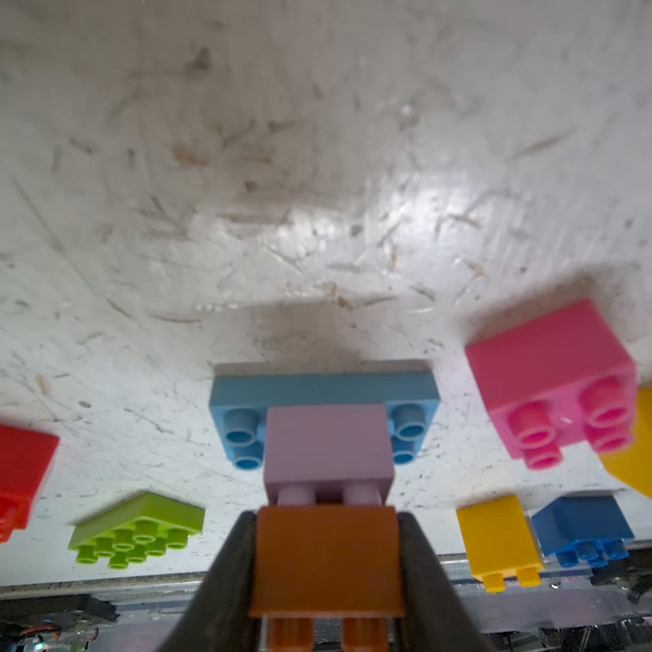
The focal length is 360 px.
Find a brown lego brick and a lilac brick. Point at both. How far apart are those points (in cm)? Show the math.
Brown lego brick: at (326, 571), depth ~ 7.1 cm
Lilac brick: at (330, 451), depth ~ 8.8 cm
Difference in the image plane ~ 1.6 cm
Depth difference = 8.8 - 7.1 = 1.7 cm
Distance = sqrt(difference in the image plane**2 + depth difference**2) = sqrt(1.6**2 + 1.7**2) = 2.3 cm
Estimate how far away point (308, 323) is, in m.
0.089
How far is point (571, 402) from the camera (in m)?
0.083
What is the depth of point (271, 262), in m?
0.075
